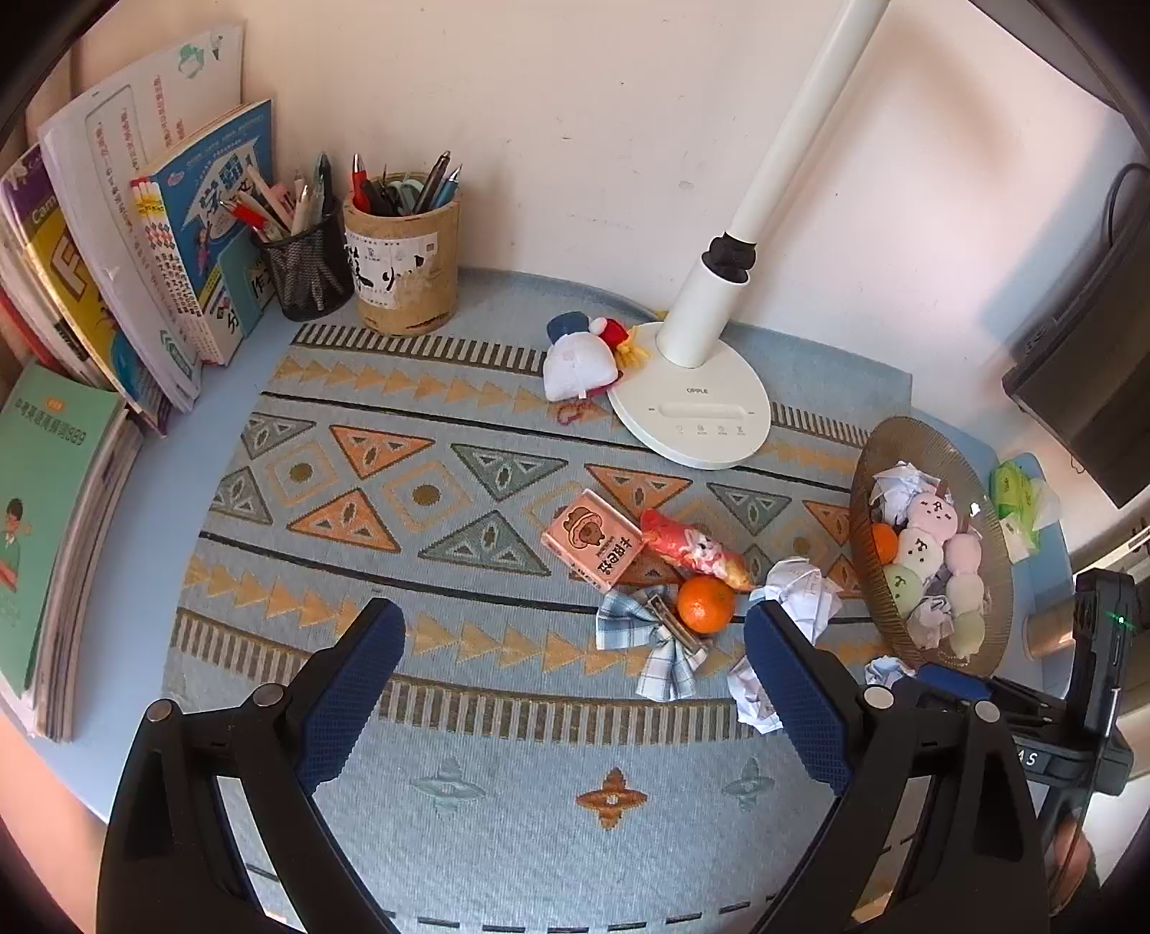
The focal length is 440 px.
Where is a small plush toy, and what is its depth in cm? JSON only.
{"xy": [578, 363], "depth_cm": 32.9}
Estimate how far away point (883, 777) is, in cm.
4.4
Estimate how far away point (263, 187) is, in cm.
23.0
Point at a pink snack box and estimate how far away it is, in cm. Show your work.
Position in the image: (592, 550)
Opposite edges: (560, 513), (628, 567)
Size in pixels = sqrt((628 - 560)**2 + (567 - 513)**2) = 87 px
Real size ~ 5.6 cm
Distance = focal length * real size / size in pixels = 440 * 5.6 / 87 = 28.3 cm
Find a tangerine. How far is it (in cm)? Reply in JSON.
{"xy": [706, 604], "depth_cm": 26.3}
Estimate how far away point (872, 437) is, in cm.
31.5
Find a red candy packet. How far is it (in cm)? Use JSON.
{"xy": [689, 550], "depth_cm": 27.4}
